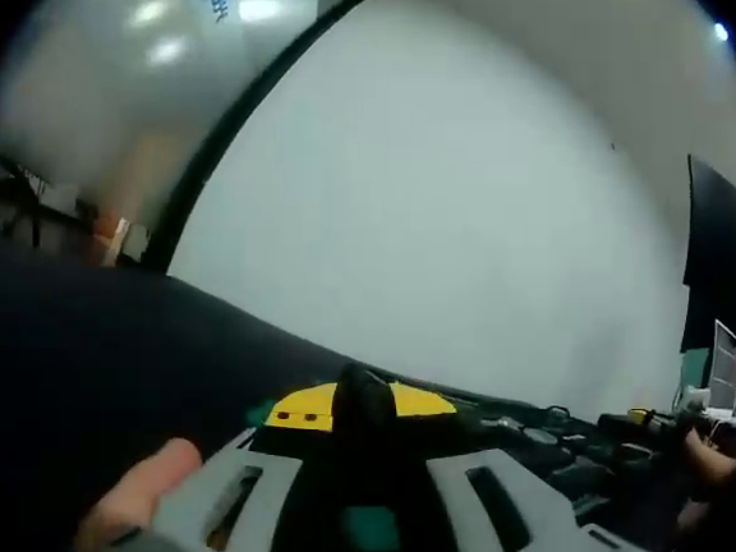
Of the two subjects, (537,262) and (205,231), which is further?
(537,262)

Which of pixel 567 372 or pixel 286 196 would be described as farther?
pixel 567 372

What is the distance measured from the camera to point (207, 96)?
45.3cm

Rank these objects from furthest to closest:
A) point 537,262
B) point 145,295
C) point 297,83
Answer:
point 537,262 > point 297,83 > point 145,295

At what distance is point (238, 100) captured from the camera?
0.587m

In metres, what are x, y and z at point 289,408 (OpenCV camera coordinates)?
(-0.027, 0.046, 0.083)

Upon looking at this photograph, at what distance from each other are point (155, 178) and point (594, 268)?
1.523 metres

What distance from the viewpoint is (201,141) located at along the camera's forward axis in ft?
1.773

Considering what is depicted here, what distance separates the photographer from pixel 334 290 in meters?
0.668

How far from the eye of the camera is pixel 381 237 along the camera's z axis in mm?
695

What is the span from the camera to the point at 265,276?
63.9 centimetres

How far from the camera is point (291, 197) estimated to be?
25.90 inches

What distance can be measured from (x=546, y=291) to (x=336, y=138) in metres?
0.840

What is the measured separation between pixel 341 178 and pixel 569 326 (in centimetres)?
96.2

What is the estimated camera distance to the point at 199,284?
603mm

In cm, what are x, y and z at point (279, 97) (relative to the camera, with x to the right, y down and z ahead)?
(-27.2, -53.7, 65.9)

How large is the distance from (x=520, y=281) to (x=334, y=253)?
0.587 m

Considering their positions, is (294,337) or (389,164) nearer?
(294,337)

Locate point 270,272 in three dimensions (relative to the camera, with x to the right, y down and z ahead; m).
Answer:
(-0.242, -0.007, 0.641)

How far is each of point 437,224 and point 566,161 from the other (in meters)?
0.764

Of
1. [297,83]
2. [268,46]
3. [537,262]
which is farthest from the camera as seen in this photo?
[537,262]

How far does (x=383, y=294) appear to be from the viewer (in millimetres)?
690

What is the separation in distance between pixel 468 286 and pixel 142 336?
2.433 feet
